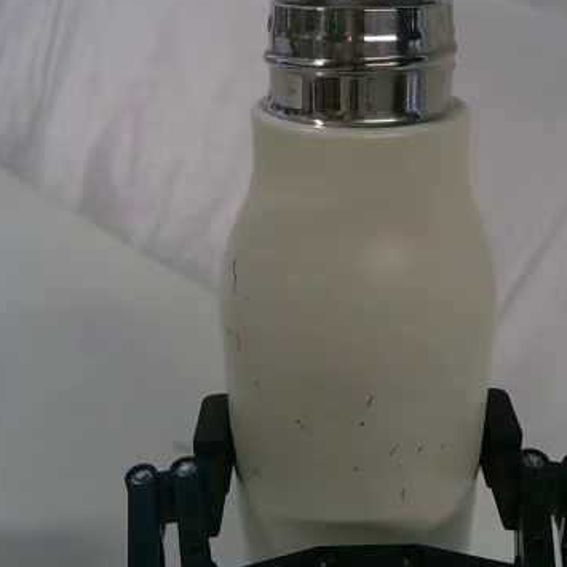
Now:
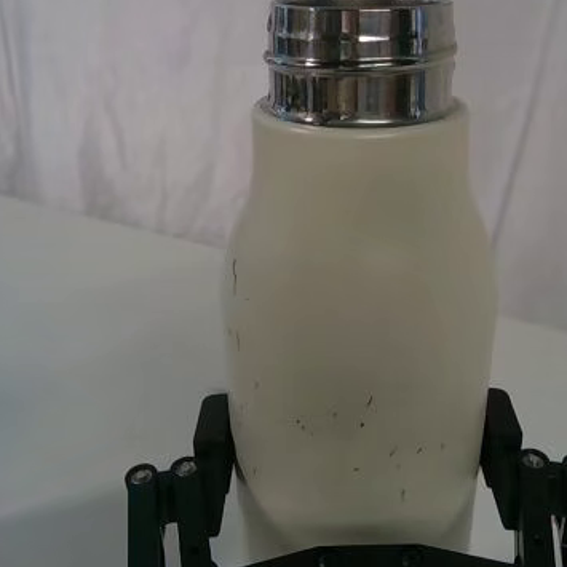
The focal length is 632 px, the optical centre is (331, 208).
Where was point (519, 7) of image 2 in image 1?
[557, 153]
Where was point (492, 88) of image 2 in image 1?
[511, 218]
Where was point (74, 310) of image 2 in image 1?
[52, 315]
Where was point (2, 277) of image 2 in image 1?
out of view
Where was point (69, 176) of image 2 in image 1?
[74, 168]
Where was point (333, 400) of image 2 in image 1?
moved
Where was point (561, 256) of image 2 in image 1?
[530, 392]
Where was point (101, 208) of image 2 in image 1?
[96, 208]
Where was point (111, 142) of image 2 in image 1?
[126, 150]
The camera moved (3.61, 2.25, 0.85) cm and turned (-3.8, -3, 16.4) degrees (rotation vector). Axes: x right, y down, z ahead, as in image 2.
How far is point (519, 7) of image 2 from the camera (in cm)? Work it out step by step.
Match in image 1: (557, 153)
Lens distortion: small
Corrected for the turn = (557, 153) rotated by (3.8, 3, -16.4) degrees = (566, 41)
Parallax in x = 566 - 519 = 47 px
Pixels from centre = 566 - 331 = 235 px
Depth = (focal length * move right - pixels from centre * move ahead) / parallax = (632 * 3.61 - 235 * 0.85) / 47 = (2281.52 - 199.75) / 47 = 2081.77 / 47 = 44.3 cm
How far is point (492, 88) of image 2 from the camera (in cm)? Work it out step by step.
Match in image 1: (511, 218)
Lens distortion: small
Corrected for the turn = (511, 218) rotated by (3.8, 3, -16.4) degrees = (537, 119)
Parallax in x = 537 - 492 = 45 px
Pixels from centre = 537 - 331 = 206 px
Depth = (focal length * move right - pixels from centre * move ahead) / parallax = (632 * 3.61 - 206 * 0.85) / 45 = (2281.52 - 175.1) / 45 = 2106.42 / 45 = 46.8 cm
